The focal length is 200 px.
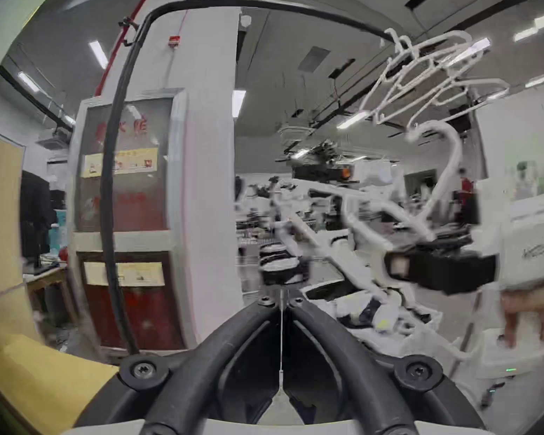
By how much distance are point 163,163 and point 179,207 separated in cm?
23.3

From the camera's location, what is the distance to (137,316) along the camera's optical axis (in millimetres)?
810

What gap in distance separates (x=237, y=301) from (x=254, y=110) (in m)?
5.113

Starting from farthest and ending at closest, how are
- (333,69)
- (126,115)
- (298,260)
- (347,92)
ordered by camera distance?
(347,92) → (333,69) → (298,260) → (126,115)

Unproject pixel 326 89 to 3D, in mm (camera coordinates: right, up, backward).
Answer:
(1387, 3303, -4326)

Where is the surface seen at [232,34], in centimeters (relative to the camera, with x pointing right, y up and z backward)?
(-34.4, 145.8, -112.3)

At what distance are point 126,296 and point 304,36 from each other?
4604 millimetres

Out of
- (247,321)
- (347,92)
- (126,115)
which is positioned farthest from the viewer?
(347,92)

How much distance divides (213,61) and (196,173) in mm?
857

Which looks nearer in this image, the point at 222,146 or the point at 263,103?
the point at 222,146

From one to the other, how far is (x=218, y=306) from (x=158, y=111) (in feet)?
3.795

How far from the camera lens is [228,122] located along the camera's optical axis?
114.5 cm

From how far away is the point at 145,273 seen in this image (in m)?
0.833

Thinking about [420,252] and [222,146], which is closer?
[420,252]

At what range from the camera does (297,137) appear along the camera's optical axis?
581.1 cm

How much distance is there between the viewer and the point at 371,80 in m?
3.831

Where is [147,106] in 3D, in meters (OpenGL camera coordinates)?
(-0.672, 0.570, -0.813)

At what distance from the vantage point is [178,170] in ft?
2.890

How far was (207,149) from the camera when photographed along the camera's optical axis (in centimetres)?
110.8

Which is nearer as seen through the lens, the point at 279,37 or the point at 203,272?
the point at 203,272

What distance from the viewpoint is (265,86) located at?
4149mm

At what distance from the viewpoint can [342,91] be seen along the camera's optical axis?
170.72 inches

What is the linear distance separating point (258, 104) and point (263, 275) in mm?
4338
